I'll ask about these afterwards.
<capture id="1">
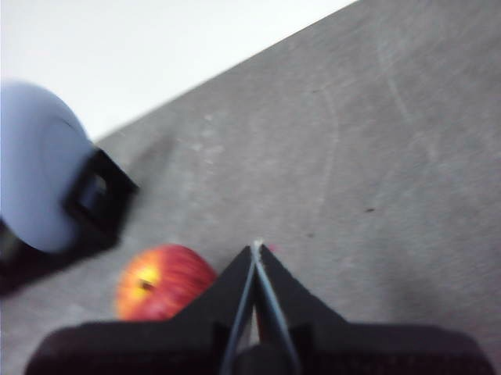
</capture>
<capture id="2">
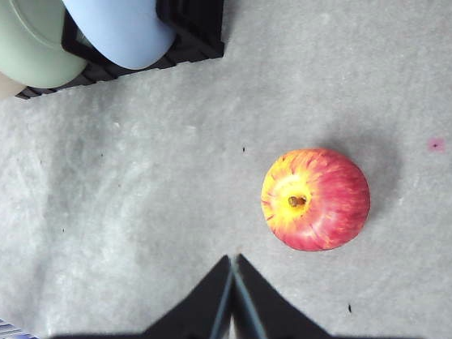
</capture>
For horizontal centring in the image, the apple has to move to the left.
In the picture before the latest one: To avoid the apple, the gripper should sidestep right.
